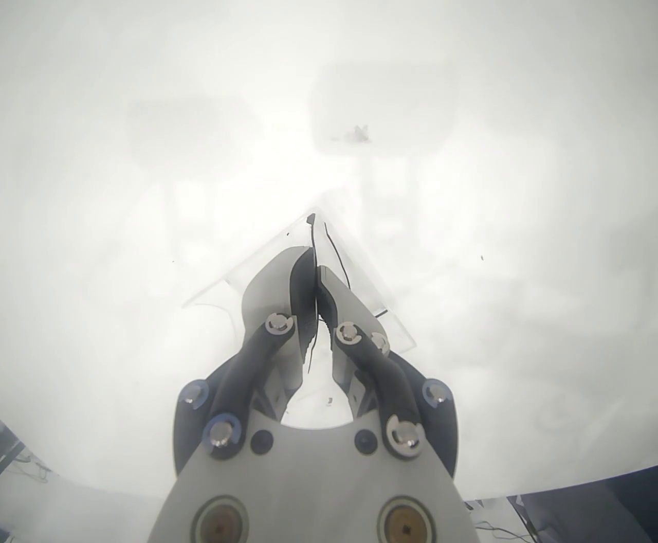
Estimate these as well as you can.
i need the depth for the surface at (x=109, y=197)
Maybe 15.5 cm.
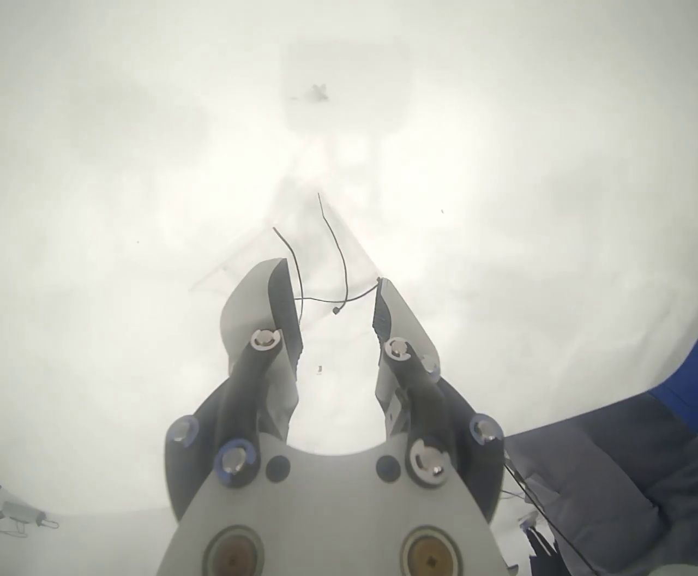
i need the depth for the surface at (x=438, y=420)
Maybe 6.9 cm.
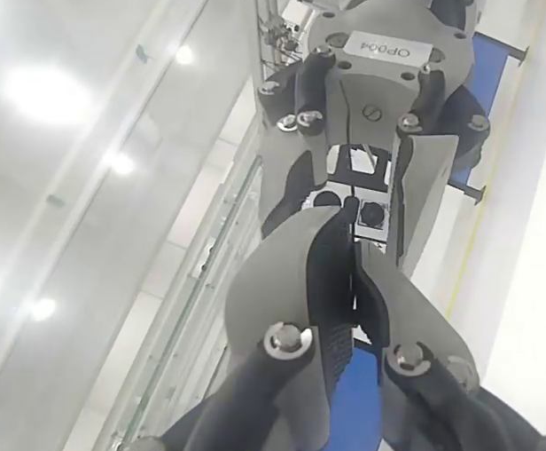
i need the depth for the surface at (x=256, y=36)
Maybe 579.6 cm.
